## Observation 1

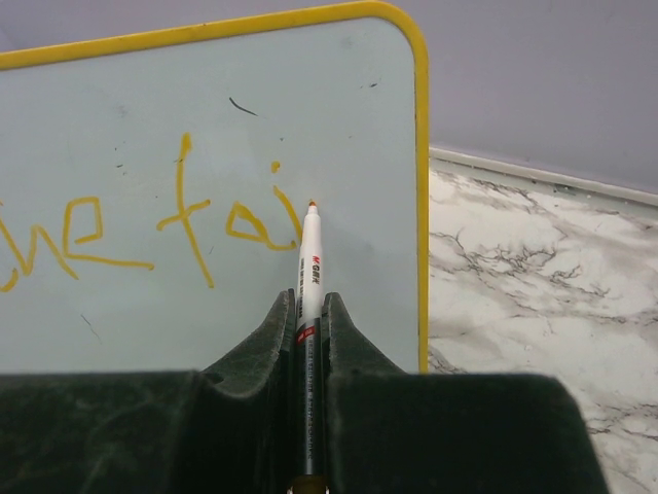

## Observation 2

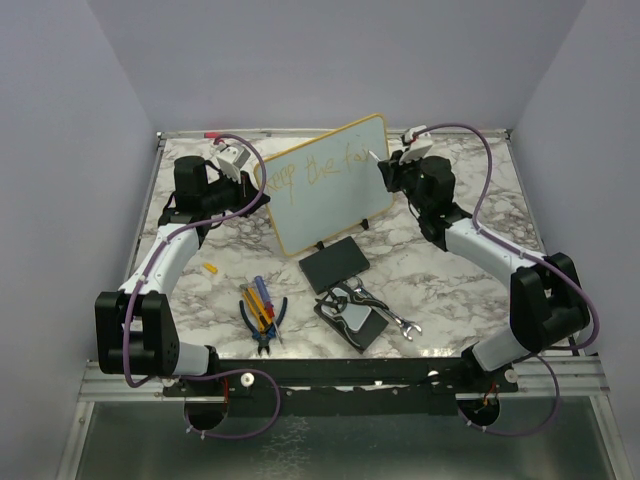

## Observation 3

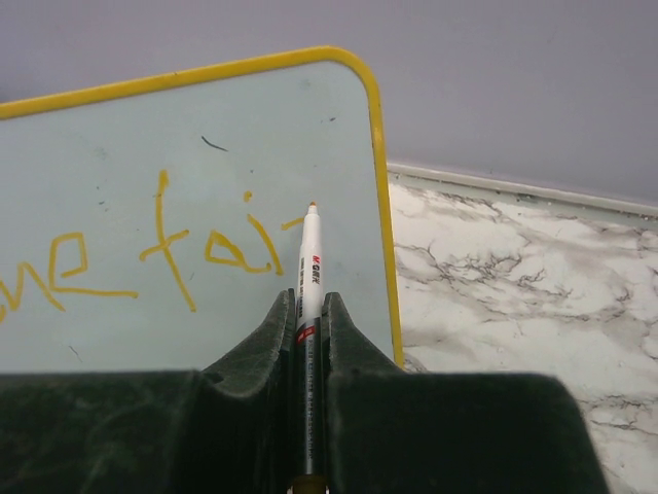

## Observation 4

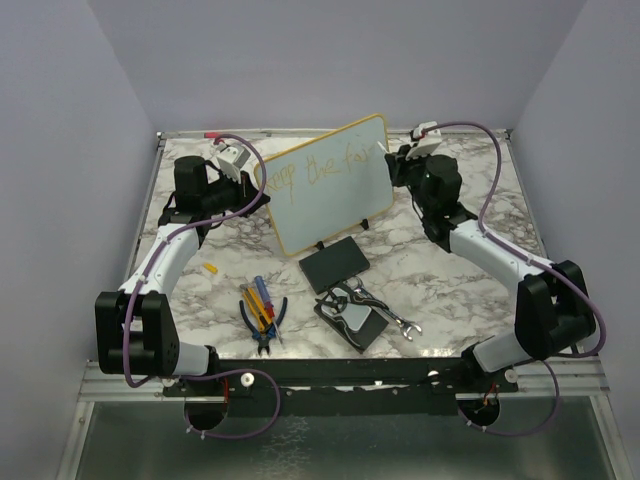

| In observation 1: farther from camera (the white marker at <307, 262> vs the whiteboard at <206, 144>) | The whiteboard |
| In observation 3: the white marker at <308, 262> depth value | 6.2 inches |
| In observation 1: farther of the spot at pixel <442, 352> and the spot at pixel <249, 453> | The spot at pixel <442, 352> |
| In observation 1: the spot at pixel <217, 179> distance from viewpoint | 7.4 inches |
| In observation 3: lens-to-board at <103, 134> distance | 7.1 inches |
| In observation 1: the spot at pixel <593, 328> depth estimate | 13.8 inches |
